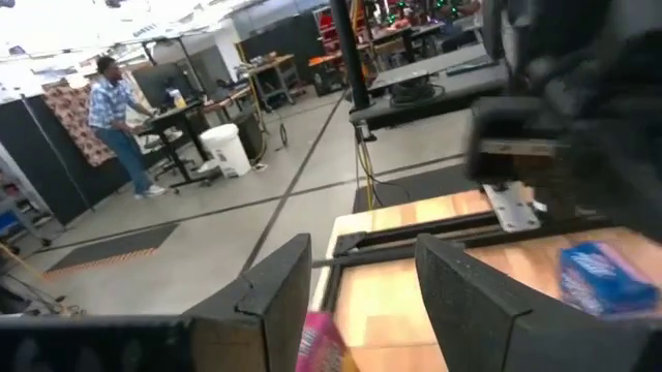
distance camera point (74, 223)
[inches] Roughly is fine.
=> 182 inches
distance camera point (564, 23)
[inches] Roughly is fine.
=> 9 inches
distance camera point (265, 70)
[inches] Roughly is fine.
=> 215 inches
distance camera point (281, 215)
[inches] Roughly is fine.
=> 112 inches
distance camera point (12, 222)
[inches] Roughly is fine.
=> 158 inches
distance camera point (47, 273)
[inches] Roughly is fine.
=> 134 inches
